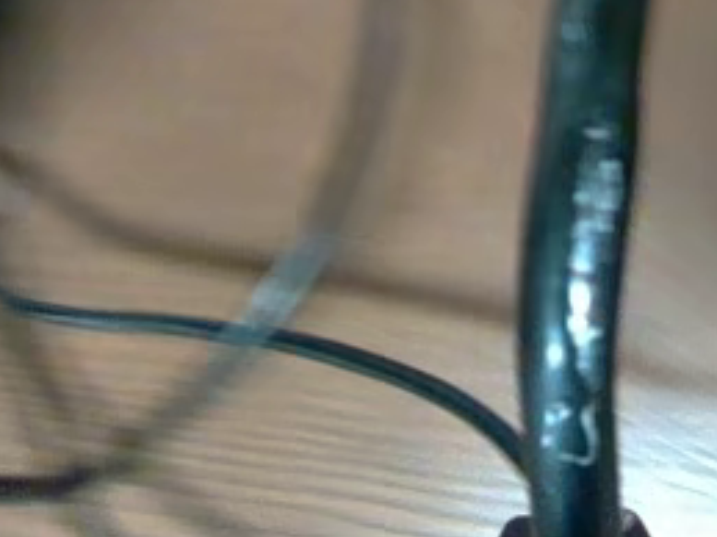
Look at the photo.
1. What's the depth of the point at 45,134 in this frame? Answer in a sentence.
I'd estimate 25.1 centimetres.
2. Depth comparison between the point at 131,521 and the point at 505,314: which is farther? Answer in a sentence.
The point at 131,521 sits farther back.
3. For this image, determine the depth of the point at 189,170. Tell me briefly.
22.6 centimetres.
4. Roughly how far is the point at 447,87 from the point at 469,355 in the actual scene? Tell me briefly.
Close to 5.7 centimetres.
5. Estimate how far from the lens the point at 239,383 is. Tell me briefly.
Close to 21.7 centimetres.
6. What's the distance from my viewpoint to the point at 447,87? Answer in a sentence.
Its depth is about 19.0 centimetres.
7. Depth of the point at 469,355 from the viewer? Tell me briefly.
Approximately 18.6 centimetres.
